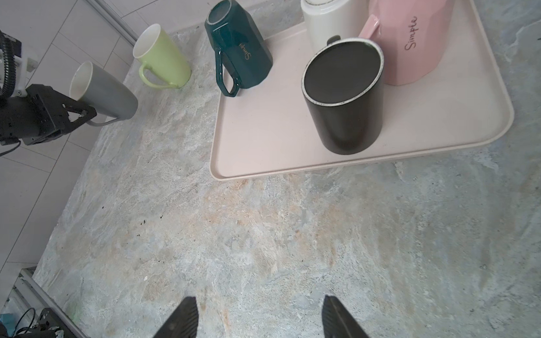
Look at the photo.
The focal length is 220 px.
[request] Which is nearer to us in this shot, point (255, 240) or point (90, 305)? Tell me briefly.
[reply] Pretty sure it's point (255, 240).
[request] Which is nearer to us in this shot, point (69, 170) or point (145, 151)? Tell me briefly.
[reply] Pretty sure it's point (145, 151).
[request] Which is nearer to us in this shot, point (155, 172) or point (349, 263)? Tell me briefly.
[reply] Pretty sure it's point (349, 263).
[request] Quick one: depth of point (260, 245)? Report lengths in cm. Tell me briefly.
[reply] Close to 31.1 cm.
